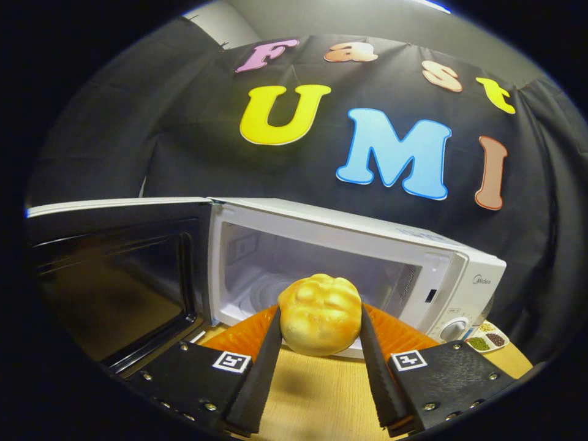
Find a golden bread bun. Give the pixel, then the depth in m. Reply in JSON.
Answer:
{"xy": [320, 315], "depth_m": 0.108}

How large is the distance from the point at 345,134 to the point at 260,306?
0.57 meters

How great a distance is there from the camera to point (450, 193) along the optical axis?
45.9 cm

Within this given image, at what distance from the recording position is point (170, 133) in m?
0.70

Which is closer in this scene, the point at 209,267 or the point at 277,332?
the point at 277,332

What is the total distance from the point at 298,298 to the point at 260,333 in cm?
3.8

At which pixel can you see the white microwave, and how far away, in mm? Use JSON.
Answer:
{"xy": [353, 236], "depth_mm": 194}

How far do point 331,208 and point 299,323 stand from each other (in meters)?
0.50

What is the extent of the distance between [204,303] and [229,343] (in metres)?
0.22

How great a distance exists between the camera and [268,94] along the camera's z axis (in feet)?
2.01

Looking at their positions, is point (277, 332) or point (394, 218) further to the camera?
point (394, 218)

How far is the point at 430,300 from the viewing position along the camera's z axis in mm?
173

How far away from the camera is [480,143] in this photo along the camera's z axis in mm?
400

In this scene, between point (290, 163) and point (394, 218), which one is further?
point (290, 163)

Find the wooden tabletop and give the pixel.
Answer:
[316, 392]

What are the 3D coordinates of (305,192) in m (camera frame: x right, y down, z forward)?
(0.035, -0.099, 0.600)

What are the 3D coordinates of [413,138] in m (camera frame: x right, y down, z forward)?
(0.345, -0.290, 0.478)

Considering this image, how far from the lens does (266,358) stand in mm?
75

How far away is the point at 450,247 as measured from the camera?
16.8 centimetres

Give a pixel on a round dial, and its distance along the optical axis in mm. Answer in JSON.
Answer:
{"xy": [456, 327], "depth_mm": 143}

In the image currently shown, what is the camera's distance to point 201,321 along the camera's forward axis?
25.4 cm

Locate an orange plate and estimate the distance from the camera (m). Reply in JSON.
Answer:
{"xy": [399, 336], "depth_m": 0.079}
